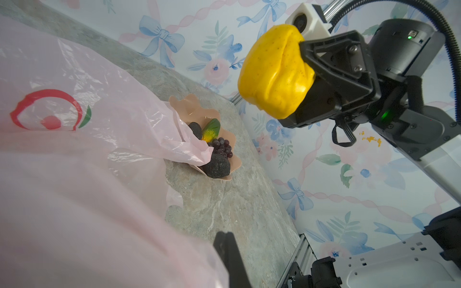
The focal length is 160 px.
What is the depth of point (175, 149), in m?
0.246
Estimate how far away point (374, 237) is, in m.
0.597
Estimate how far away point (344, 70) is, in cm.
16.7
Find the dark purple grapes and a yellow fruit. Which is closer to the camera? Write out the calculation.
Dark purple grapes: at (222, 147), depth: about 43.9 cm
Yellow fruit: at (274, 72), depth: about 14.0 cm
Depths: 14.0 < 43.9
Closer: yellow fruit
